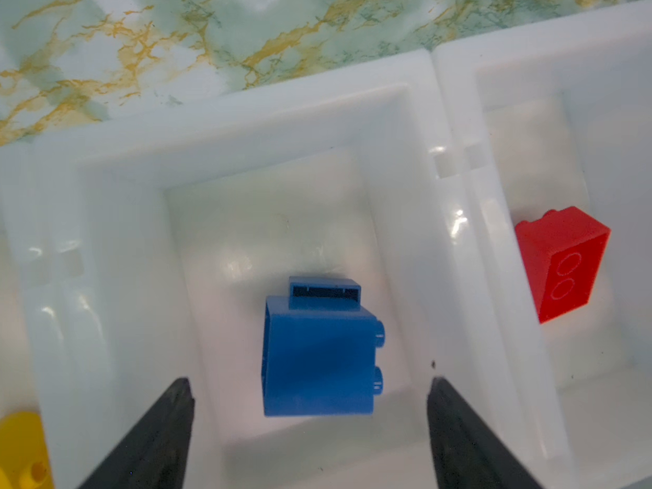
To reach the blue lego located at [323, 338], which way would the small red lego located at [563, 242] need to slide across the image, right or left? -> Left.
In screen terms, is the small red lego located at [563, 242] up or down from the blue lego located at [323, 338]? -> Up.
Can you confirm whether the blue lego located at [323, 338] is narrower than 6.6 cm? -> Yes.
